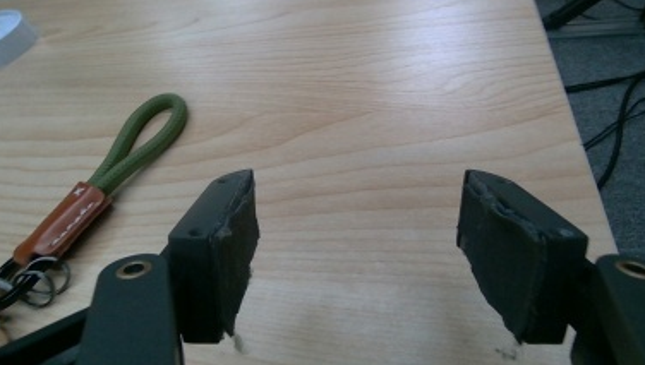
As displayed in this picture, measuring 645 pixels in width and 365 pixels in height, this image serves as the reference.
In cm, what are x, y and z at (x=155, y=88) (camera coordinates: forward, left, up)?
(21.9, 9.8, 5.6)

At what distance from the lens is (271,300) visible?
13.2 cm

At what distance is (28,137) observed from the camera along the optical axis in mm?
212

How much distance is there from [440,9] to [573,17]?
1.234 metres

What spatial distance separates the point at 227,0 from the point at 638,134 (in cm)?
109.2

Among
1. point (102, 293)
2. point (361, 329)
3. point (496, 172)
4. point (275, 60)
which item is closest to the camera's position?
point (102, 293)

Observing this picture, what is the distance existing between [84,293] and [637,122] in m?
1.227

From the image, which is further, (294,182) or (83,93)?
(83,93)

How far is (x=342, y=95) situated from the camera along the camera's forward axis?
18.8 cm

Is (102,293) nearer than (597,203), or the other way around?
(102,293)

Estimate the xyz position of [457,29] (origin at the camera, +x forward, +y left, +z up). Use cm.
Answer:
(20.4, -7.5, 8.5)

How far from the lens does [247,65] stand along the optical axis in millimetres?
216

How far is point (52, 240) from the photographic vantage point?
5.86 inches

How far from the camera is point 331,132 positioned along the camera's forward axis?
0.571 feet

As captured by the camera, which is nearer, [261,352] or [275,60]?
[261,352]

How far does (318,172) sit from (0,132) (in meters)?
0.197

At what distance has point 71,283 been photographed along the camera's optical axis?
0.149m

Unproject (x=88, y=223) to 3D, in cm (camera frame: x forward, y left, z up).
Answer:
(15.6, 9.7, -1.7)

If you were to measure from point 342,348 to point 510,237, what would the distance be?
0.068m

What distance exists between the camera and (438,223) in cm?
13.8

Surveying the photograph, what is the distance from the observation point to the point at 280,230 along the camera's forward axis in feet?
0.484

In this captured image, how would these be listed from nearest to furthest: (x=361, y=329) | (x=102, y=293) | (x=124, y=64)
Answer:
(x=102, y=293) < (x=361, y=329) < (x=124, y=64)

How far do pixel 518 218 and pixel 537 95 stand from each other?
119 millimetres
